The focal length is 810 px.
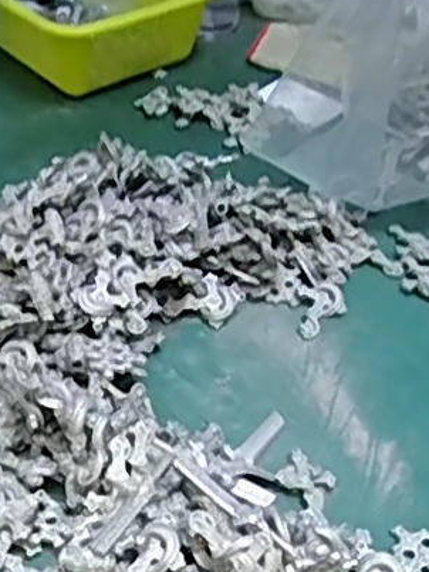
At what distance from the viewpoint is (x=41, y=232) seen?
48.4 centimetres

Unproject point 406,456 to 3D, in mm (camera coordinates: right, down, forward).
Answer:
(109, 96, 455)

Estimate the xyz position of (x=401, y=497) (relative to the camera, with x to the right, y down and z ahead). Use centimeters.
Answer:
(10.1, 11.4, 42.9)

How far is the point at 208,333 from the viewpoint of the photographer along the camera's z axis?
0.522 m

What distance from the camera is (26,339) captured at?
18.52 inches

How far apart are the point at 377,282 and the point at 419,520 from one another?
199 millimetres

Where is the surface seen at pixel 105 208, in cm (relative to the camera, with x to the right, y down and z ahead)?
(-6.9, -4.8, 52.5)

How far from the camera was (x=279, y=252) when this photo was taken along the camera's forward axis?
1.884 feet

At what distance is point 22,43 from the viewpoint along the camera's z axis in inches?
29.17

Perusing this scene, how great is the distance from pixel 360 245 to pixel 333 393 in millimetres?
147

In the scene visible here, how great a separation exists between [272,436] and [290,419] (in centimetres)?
1.8

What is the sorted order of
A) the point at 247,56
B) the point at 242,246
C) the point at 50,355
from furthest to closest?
the point at 247,56, the point at 242,246, the point at 50,355

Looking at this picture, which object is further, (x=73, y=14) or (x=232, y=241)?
(x=73, y=14)

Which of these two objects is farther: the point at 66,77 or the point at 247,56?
the point at 247,56

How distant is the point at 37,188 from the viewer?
490mm

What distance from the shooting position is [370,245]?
1.975ft

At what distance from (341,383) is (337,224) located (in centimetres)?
14.4

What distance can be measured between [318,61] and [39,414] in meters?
0.552

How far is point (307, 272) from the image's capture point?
563 millimetres

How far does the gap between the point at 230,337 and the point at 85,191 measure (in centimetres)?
13.0

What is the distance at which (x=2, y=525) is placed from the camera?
380mm

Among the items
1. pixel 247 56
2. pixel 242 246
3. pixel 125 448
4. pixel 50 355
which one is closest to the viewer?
pixel 125 448
